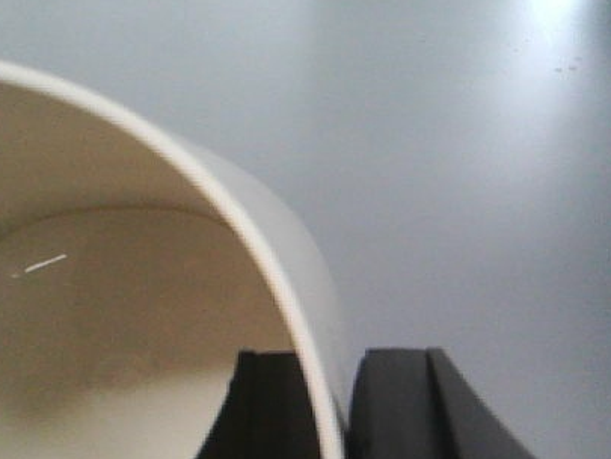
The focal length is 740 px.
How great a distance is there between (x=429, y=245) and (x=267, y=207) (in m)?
1.354

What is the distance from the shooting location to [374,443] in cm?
9.3

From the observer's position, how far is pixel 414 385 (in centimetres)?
10.3

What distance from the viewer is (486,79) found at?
183.5 cm

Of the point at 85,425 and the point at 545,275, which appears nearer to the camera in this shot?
the point at 85,425

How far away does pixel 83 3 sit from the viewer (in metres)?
2.192

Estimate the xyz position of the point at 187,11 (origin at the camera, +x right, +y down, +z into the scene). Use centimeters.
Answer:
(-33.6, -62.8, 214.1)

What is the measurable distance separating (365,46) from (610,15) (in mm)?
690

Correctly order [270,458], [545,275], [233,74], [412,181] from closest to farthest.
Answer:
[270,458] < [545,275] < [412,181] < [233,74]

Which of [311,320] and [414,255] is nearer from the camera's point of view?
[311,320]

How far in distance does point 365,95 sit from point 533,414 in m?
0.906

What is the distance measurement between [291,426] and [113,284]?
3.89 inches

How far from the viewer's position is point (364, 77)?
1865 mm

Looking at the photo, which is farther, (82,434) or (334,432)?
(82,434)

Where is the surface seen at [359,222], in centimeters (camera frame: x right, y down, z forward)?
(11.1, -1.4, 150.1)

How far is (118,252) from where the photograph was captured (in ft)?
0.589

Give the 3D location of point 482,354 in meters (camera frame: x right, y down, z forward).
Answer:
(0.301, 0.212, 1.266)

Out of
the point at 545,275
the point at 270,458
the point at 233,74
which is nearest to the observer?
the point at 270,458

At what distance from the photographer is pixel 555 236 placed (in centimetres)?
144.7

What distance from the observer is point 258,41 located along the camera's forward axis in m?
2.007

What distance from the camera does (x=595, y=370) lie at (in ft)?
4.044

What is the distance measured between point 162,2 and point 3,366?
214.1cm

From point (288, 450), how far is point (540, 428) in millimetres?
1172
